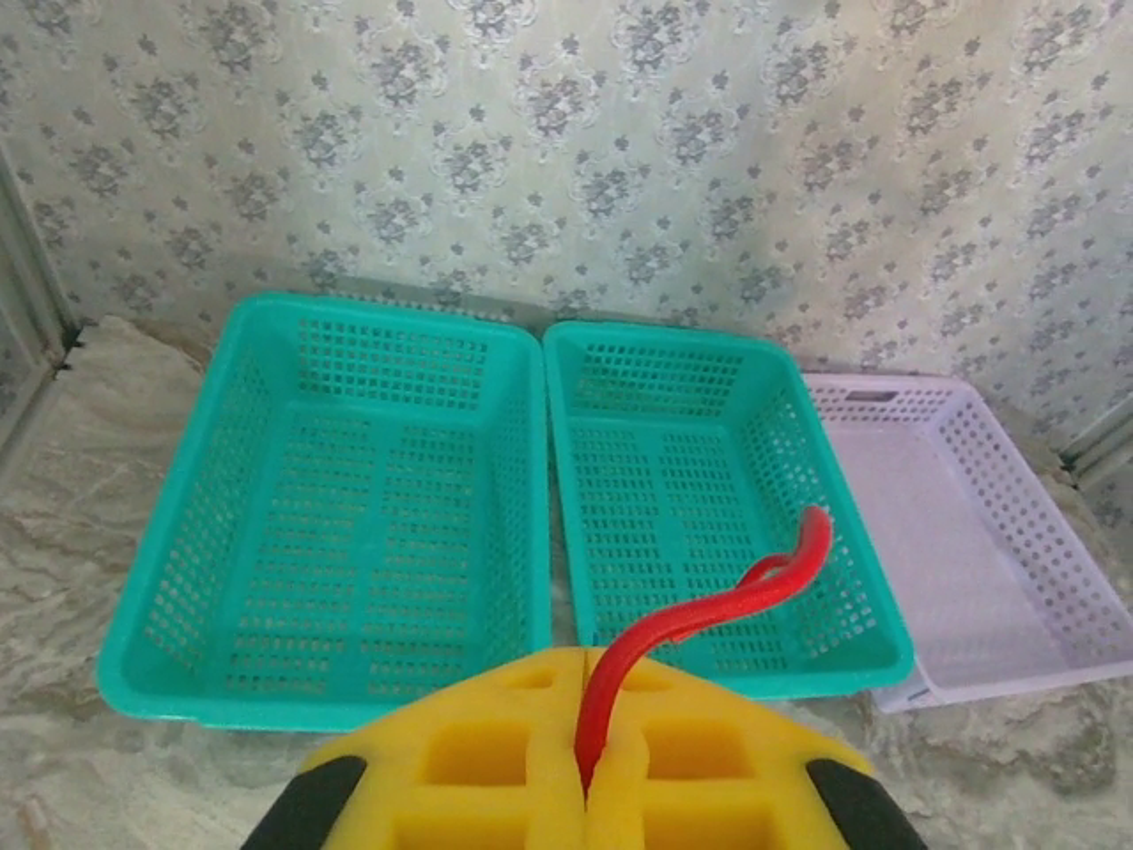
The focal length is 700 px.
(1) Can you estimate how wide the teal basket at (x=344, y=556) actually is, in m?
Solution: It's about 0.261 m across.
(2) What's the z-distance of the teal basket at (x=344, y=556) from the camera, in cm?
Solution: That's 56.9 cm.
